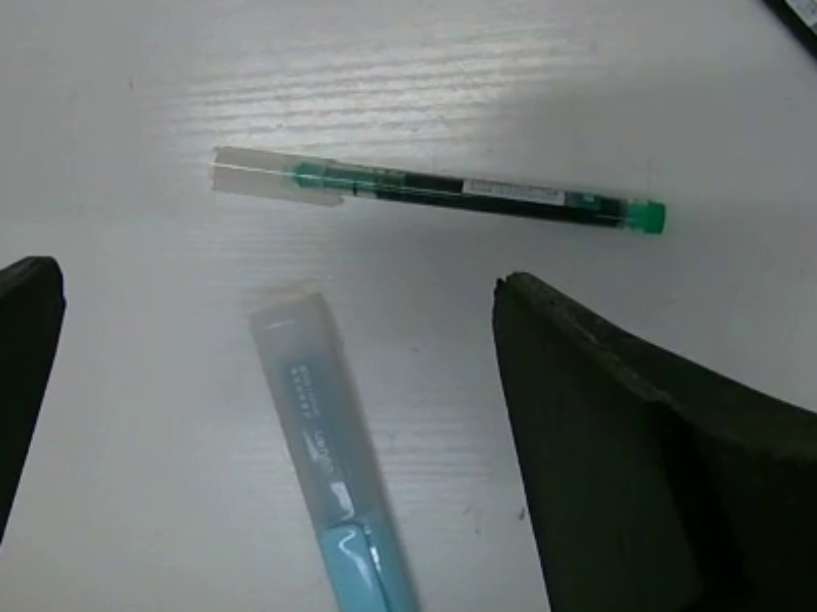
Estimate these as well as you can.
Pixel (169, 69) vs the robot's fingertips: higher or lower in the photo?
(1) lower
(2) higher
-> (2)
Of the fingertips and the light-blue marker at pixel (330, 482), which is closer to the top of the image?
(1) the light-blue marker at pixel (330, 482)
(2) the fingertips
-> (2)
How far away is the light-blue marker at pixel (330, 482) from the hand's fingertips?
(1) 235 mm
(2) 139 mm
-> (2)
